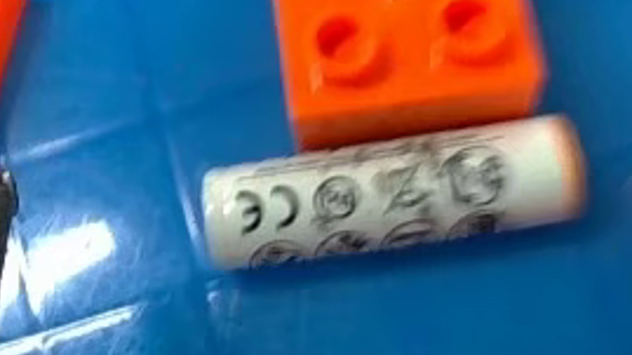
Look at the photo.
Query: the batteries broader than 3 centimeters
True or false?
Result: False.
Query: Length of the batteries (longest side)?
Result: 5 centimeters.
Query: Range to the batteries?
Result: 12 centimeters.
Query: How far is the square orange brick to the batteries?
Result: 3 centimeters.
